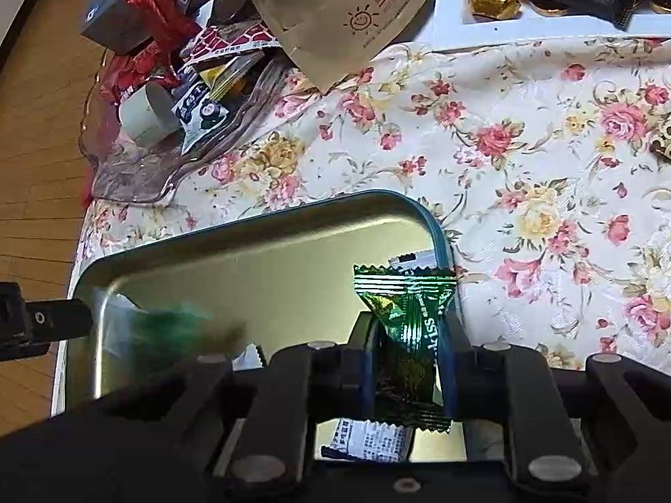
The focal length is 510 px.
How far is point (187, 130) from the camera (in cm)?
37.2
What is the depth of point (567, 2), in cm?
30.7
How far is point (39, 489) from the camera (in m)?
0.042
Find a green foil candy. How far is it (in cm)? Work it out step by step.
Location: (410, 301)
Edges: (399, 425), (405, 269)
Size in pixels = √((405 − 399)² + (425 − 269)²) = 156 px
Real size ≈ 4.3 cm
Distance = focal length × real size / size in pixels = 510 × 4.3 / 156 = 14.1 cm
